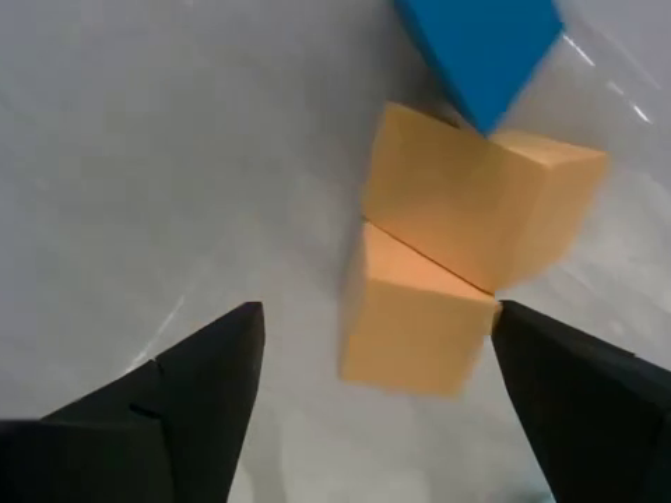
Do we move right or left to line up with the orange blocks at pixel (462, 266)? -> Right.
